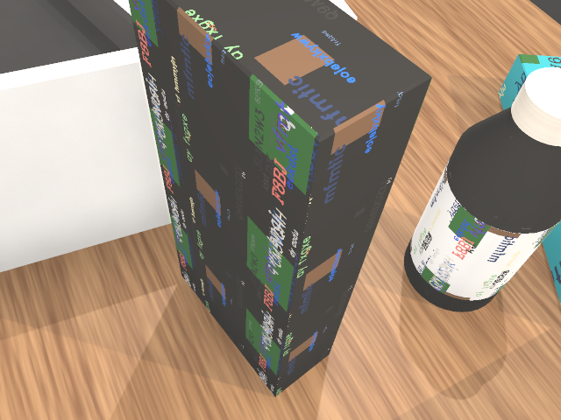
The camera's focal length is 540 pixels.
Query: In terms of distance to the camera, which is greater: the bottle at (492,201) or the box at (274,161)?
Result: the bottle
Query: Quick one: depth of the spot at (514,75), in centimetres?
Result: 37.6 cm
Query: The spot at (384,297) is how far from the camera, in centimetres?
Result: 29.9 cm
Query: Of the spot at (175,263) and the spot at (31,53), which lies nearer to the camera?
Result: the spot at (175,263)
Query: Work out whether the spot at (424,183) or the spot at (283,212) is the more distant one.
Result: the spot at (424,183)
